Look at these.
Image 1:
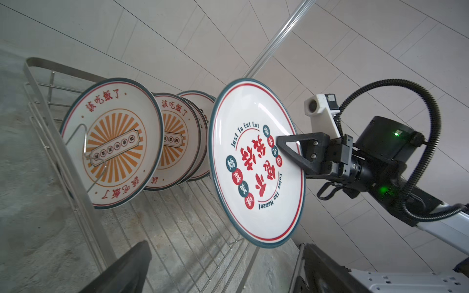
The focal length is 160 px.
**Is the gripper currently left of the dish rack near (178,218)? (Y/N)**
N

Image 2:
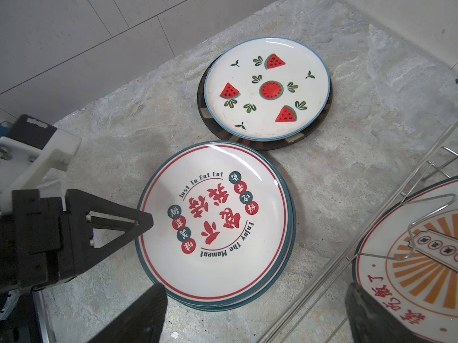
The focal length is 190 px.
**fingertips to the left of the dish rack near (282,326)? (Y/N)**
Y

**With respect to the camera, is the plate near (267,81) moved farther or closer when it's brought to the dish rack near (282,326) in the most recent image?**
closer

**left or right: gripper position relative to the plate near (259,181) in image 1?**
left

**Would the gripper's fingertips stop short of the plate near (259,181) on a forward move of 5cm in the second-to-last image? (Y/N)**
Y

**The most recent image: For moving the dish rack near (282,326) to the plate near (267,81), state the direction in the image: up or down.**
up

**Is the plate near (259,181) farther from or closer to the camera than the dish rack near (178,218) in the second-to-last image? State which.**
closer

